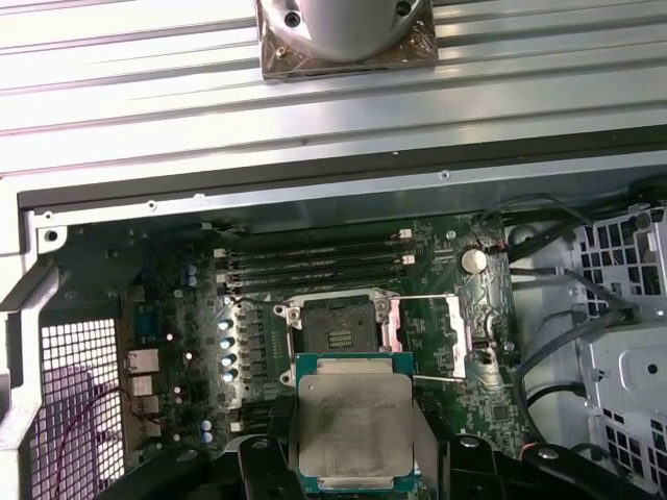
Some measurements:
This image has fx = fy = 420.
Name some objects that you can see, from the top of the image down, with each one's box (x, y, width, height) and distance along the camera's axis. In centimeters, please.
black cable: [479, 194, 114, 31], 32.3 cm
green computer motherboard: [132, 216, 393, 240], 33.7 cm
black RAM slot: [234, 232, 178, 24], 33.9 cm
black RAM slot: [224, 247, 186, 25], 33.8 cm
black RAM slot: [228, 256, 172, 25], 33.7 cm
black cable: [511, 268, 120, 41], 29.2 cm
black RAM slot: [230, 270, 176, 26], 33.5 cm
black CPU socket: [302, 302, 77, 51], 33.1 cm
black cable: [526, 382, 60, 24], 33.2 cm
dark red wire: [52, 386, 108, 114], 24.9 cm
black cable: [570, 443, 57, 35], 31.3 cm

